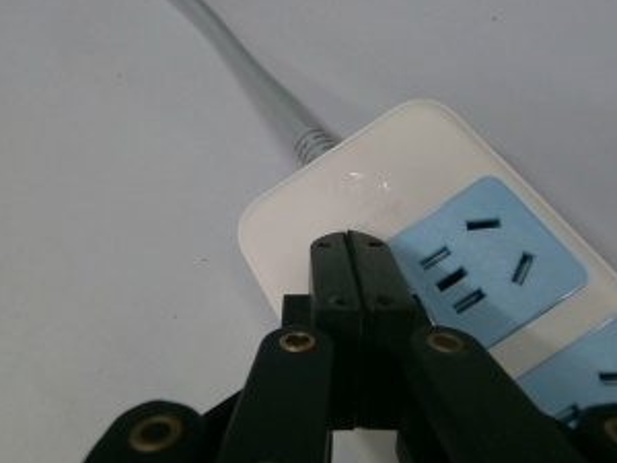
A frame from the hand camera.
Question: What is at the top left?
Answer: Cable

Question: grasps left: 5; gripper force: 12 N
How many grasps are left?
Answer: 5 grasps

Question: Is the white blue-faced plastic power strip at [441, 245] at a shallower depth than point [385, 404]?
Answer: No.

Question: Work out how far point [19, 114] is from the camera's viewpoint. [inches] Round it. Leave out the unit.
Answer: 8

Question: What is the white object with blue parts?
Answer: It is a power strip.

Question: What's the z-distance of point [151, 73] from the camera (inches)? Round it. Leave out the unit.
Answer: 8

Question: Point [568, 381] vs point [291, 227], which is nearer the lens?
Answer: point [568, 381]

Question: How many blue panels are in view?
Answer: Two

